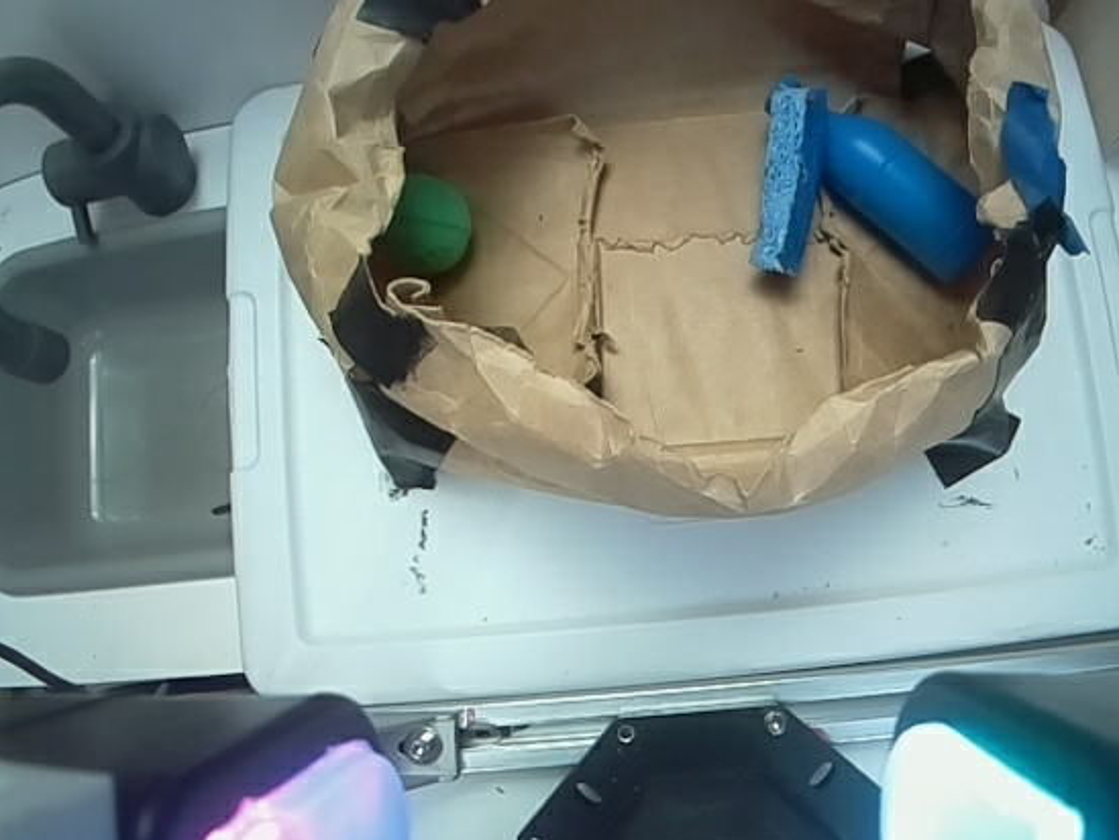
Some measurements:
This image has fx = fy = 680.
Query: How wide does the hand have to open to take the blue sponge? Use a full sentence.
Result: The estimated width of the blue sponge is 0.9 inches.
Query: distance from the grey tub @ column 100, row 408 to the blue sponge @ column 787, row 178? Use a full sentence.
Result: The distance separating the grey tub and the blue sponge is roughly 14.9 inches.
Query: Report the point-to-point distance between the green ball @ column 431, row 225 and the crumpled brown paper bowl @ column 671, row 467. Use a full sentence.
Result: The green ball and the crumpled brown paper bowl sit about 6.7 inches from each other.
